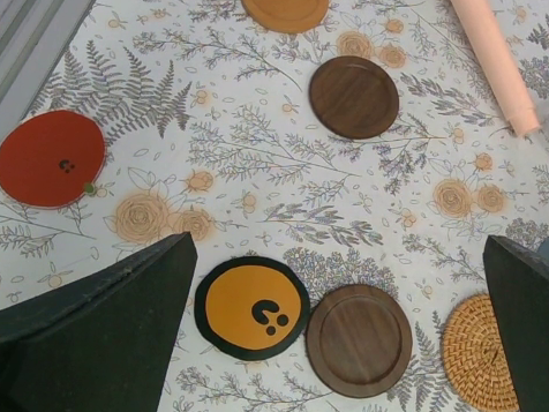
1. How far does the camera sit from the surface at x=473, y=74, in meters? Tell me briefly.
Seen from the camera, the surface at x=473, y=74 lies at a depth of 0.503 meters.
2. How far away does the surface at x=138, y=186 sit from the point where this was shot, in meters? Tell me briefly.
In this image, the depth of the surface at x=138, y=186 is roughly 0.430 meters.
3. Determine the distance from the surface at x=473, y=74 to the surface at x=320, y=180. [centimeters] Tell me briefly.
Going straight from the surface at x=473, y=74 to the surface at x=320, y=180 covers 21.5 centimeters.
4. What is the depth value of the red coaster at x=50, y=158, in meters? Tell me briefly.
From the lens, the red coaster at x=50, y=158 is about 0.428 meters away.
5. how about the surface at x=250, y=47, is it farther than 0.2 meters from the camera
Yes
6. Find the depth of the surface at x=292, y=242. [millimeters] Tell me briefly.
Looking through the camera, the surface at x=292, y=242 is about 429 millimeters away.
